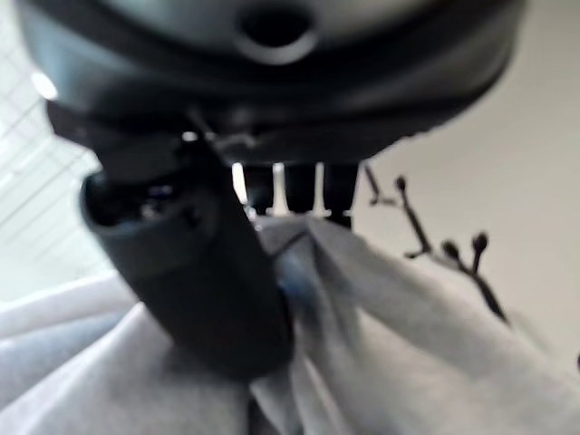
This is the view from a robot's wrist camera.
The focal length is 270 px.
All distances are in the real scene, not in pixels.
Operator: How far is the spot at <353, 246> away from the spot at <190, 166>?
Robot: Roughly 6.3 centimeters.
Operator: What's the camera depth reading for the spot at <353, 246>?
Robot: Roughly 9.8 centimeters.
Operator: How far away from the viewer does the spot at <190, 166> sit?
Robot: Roughly 5.8 centimeters.
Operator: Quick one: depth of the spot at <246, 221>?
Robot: Roughly 6.9 centimeters.
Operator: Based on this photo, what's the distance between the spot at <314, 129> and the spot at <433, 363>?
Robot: Roughly 7.2 centimeters.
